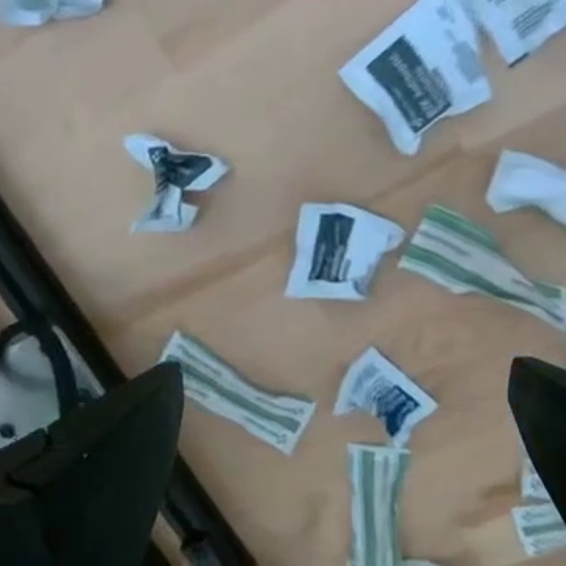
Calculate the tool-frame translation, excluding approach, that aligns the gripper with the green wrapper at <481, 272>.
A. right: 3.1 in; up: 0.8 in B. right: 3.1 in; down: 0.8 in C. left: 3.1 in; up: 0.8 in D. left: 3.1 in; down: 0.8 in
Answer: B
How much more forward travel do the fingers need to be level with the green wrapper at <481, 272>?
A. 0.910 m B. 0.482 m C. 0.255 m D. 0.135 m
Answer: D
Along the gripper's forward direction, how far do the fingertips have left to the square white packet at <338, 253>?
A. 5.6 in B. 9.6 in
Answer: A
